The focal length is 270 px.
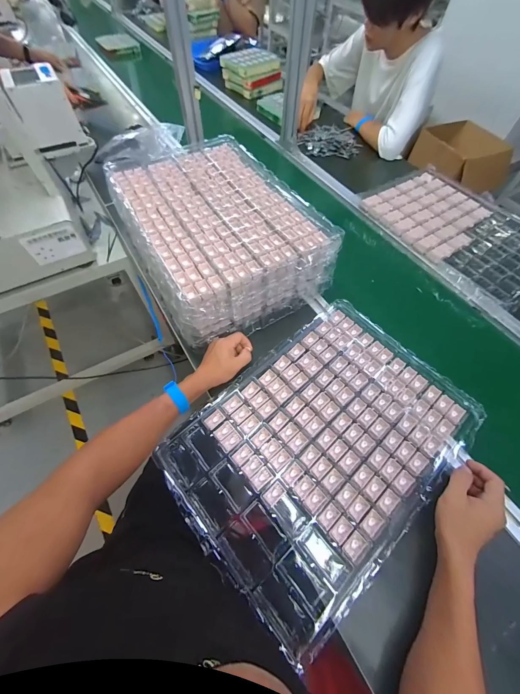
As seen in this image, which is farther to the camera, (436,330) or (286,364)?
(436,330)

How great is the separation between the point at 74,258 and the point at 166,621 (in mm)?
837

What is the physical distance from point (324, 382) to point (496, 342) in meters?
0.475

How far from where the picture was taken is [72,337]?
5.004 ft

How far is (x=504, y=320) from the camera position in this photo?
2.042ft

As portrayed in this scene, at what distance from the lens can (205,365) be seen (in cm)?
50.2

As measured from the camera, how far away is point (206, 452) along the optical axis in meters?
0.470

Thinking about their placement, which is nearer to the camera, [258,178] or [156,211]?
[156,211]

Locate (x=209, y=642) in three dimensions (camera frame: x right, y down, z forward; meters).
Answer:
(-0.079, 0.463, 0.426)

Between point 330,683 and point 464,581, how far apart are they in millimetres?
433

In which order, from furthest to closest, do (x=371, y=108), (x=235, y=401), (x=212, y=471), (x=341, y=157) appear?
(x=371, y=108), (x=341, y=157), (x=235, y=401), (x=212, y=471)

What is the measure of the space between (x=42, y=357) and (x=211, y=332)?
141.7 centimetres

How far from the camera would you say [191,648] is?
16.24 inches

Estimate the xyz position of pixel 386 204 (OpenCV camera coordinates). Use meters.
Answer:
(0.376, -0.422, 0.807)

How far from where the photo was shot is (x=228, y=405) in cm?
51.3

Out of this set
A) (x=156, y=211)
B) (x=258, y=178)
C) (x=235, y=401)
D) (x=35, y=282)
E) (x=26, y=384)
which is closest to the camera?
(x=235, y=401)

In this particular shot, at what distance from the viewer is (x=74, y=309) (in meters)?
1.502

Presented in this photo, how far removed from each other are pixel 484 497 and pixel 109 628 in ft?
1.859

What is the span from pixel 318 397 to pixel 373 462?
141 millimetres

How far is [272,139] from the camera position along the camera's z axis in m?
1.067

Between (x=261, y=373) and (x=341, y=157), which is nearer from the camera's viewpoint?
(x=261, y=373)

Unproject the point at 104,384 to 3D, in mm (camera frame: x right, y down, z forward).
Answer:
(-720, 175, 1257)

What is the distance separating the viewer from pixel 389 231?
2.520 feet
